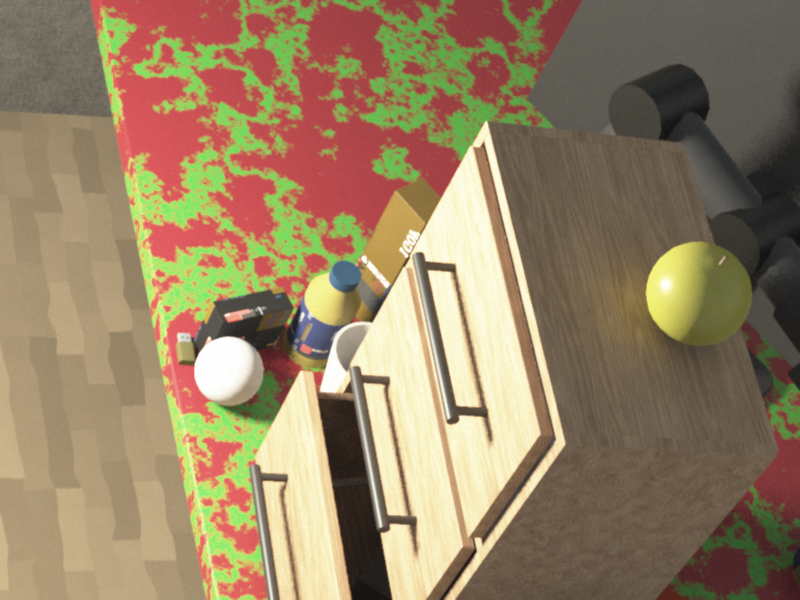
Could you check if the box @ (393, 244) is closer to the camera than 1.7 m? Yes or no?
no
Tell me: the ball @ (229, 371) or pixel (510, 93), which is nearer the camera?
the ball @ (229, 371)
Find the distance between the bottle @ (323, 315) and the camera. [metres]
about 2.16 m
